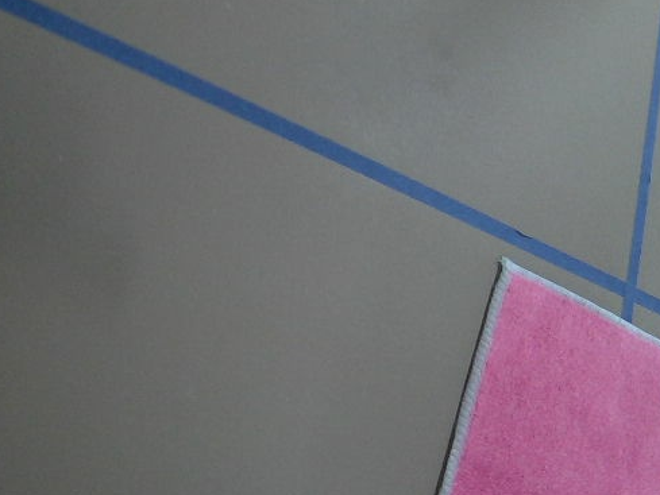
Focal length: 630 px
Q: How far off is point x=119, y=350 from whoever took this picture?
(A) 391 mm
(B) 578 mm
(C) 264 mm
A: (C) 264 mm
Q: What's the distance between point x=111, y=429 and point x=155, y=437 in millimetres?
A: 19 mm
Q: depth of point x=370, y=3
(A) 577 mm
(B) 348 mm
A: (B) 348 mm
